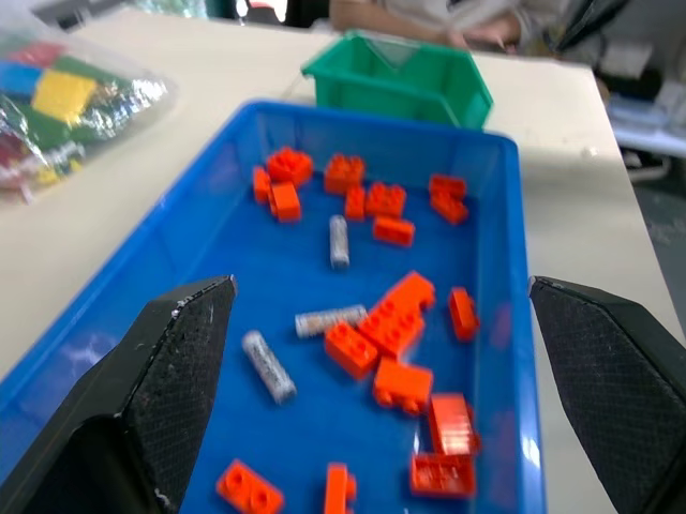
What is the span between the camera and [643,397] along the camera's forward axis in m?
0.063

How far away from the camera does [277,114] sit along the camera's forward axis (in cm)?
37.8

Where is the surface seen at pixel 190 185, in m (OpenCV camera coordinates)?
(-0.104, -0.050, 0.290)

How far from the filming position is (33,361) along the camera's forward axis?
19.2 centimetres

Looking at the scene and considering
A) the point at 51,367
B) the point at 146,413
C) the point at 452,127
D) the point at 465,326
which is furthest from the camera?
the point at 452,127

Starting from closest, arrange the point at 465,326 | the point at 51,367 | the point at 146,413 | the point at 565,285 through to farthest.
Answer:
the point at 146,413
the point at 565,285
the point at 51,367
the point at 465,326

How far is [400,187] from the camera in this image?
389mm

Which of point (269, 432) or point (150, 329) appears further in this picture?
point (269, 432)

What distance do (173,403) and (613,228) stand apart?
0.415 metres

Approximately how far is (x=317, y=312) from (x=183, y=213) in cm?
11.3

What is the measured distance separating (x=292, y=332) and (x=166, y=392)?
21.0 centimetres

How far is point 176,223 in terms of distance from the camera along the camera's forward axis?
280mm

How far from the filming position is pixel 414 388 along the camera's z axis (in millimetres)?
233

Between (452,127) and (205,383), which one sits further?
(452,127)

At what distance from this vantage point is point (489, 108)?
0.468 m

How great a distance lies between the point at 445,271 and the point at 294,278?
111 mm

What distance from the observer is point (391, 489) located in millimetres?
209

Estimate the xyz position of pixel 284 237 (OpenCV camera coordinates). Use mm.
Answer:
(-45, -18, 337)

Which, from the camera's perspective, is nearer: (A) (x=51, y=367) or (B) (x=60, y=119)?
(A) (x=51, y=367)

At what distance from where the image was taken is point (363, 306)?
0.288 metres

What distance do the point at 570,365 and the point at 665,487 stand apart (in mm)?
26

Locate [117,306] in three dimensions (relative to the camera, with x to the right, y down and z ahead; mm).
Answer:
(-126, 27, 237)

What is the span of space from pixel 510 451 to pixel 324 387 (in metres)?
0.107
